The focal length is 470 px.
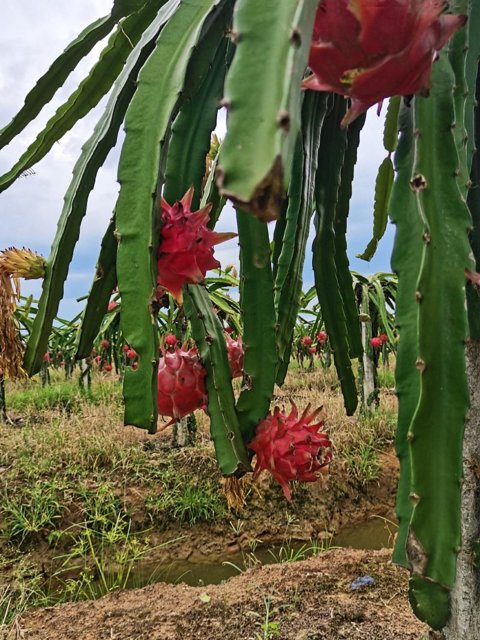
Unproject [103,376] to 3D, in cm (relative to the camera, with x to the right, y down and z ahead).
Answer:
(-199, 82, 688)

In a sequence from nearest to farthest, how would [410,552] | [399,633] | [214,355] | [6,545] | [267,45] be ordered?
[267,45] → [410,552] → [214,355] → [399,633] → [6,545]

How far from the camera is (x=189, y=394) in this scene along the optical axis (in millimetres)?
596

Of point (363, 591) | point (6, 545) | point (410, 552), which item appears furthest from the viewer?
point (6, 545)

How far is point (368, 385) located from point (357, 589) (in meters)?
2.11

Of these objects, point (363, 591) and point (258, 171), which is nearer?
point (258, 171)

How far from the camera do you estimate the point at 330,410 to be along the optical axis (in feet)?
13.4

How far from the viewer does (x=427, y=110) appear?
46cm

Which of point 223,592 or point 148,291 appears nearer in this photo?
point 148,291

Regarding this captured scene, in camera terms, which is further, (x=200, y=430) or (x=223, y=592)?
(x=200, y=430)

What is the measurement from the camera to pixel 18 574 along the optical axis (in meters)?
2.21

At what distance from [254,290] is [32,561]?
254 centimetres

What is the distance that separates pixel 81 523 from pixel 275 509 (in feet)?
3.75

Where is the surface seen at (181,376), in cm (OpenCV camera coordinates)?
(-7, 7, 59)

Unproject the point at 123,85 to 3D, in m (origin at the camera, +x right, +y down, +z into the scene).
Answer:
(-0.13, -0.27, 0.54)

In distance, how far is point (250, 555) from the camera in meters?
2.60

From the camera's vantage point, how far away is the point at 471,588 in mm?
847

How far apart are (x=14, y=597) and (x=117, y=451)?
1240 millimetres

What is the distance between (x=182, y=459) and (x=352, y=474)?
116cm

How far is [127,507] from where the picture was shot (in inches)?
110

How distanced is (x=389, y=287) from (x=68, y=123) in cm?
306

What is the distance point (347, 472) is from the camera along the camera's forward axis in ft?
10.3

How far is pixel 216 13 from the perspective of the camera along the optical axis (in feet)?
1.77
